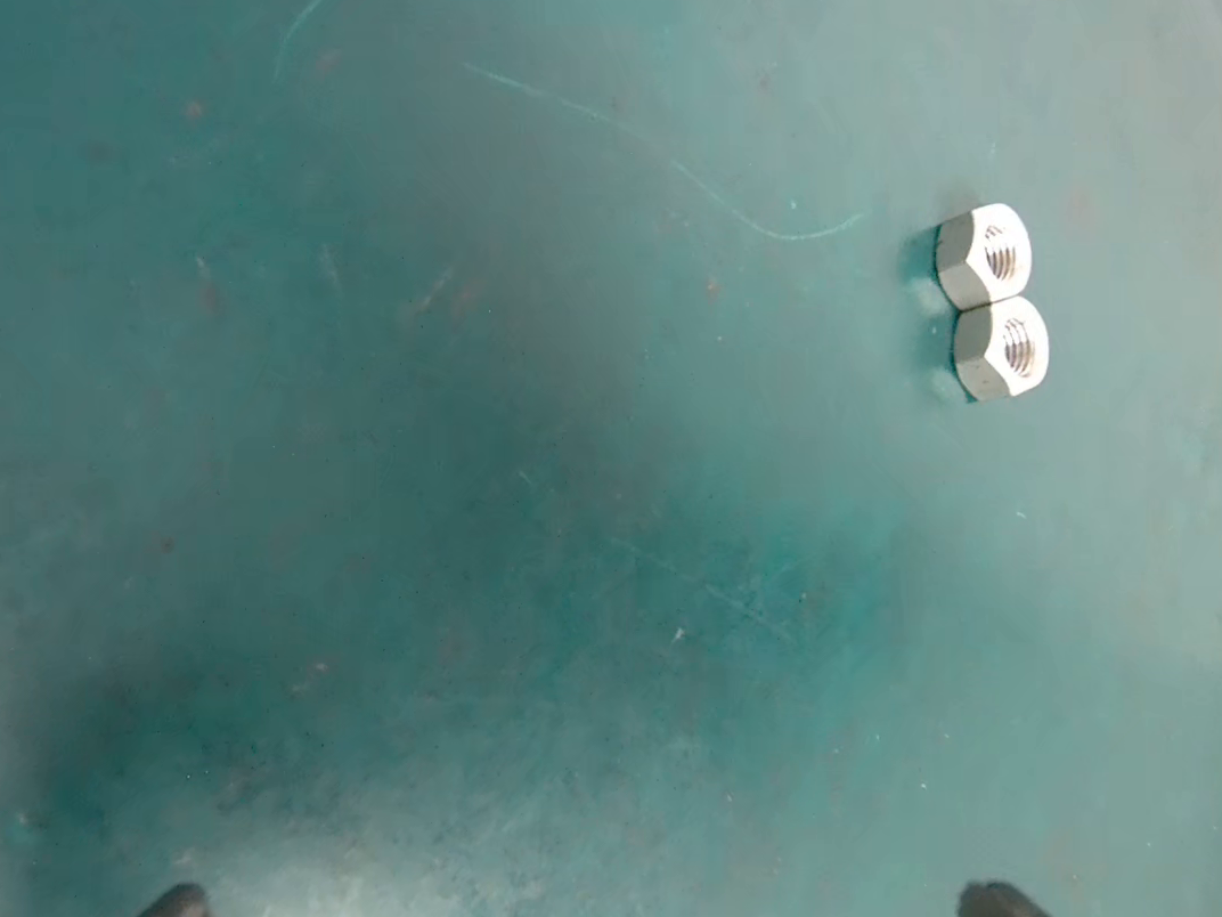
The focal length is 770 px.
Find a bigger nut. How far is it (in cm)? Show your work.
Pixel: (1004, 329)
Opposite edges: (954, 355), (1048, 341)
Size in the image = sqrt((1048 - 954)**2 + (355 - 341)**2) = 95 px
Actual size ~ 2.6 cm
Depth = focal length * actual size / size in the image = 770 * 2.6 / 95 = 21.1 cm
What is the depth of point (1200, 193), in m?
0.275
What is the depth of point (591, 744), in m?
0.151
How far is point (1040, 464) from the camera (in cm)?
22.2
